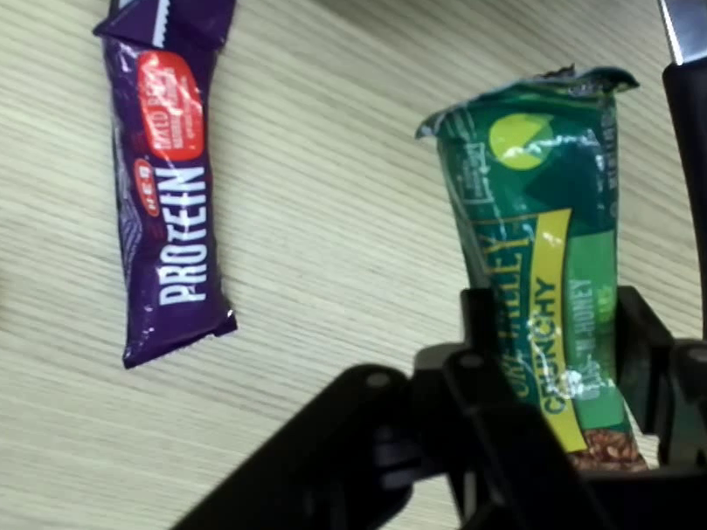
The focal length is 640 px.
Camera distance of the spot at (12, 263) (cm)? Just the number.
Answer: 27.7
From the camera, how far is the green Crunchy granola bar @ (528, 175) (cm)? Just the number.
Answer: 13.5
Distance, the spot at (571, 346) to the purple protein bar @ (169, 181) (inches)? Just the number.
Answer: 6.1
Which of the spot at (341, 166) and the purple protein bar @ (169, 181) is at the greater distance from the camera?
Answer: spot at (341, 166)
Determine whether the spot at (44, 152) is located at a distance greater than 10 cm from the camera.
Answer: Yes.
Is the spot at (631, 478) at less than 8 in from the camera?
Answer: Yes.
